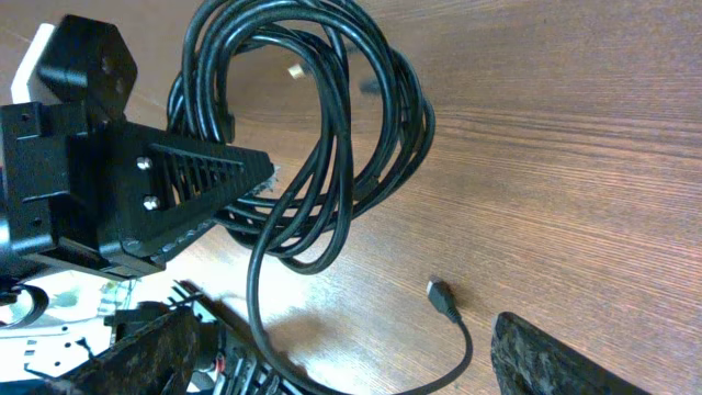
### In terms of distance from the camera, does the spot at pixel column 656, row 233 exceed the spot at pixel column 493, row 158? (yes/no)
No

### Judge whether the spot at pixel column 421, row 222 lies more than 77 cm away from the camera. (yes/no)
No

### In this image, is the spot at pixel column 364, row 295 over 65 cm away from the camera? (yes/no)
No

